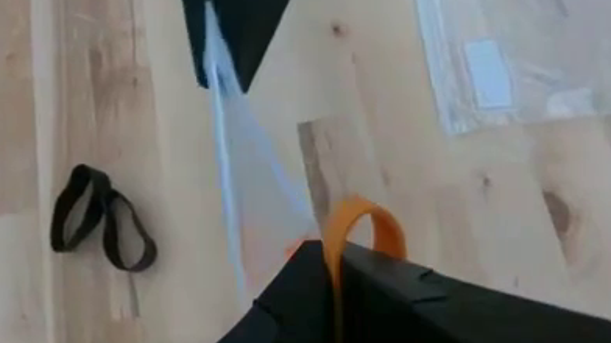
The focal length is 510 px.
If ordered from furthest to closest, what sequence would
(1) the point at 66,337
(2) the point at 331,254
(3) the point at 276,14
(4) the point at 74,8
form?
(4) the point at 74,8 → (1) the point at 66,337 → (3) the point at 276,14 → (2) the point at 331,254

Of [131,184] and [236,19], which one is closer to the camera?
[236,19]

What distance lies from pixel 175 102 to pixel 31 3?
144mm

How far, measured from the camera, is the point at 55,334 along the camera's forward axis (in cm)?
29.8

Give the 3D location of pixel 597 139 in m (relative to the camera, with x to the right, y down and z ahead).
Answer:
(0.168, -0.018, 0.301)

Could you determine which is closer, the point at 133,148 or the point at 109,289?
the point at 109,289

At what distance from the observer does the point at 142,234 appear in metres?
0.297

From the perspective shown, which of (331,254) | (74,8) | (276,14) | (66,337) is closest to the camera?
(331,254)

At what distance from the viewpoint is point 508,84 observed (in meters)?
0.313

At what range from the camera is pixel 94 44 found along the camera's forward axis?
0.347 meters

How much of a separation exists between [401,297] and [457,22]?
29.2 cm

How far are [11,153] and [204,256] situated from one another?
0.514 feet

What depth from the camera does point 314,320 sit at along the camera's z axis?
0.223 feet

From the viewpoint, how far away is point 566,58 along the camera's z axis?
314 millimetres

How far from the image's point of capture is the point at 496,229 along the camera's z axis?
0.292 metres

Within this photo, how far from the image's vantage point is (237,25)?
108 millimetres

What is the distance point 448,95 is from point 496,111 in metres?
0.030

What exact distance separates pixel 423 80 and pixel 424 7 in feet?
0.168

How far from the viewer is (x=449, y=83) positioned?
0.316m

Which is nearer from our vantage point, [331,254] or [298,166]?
[331,254]

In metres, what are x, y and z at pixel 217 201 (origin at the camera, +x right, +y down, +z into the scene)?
(-0.055, 0.019, 0.310)

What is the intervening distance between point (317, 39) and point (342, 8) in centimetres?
2.7

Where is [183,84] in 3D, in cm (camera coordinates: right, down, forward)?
(-8.2, -5.8, 33.2)
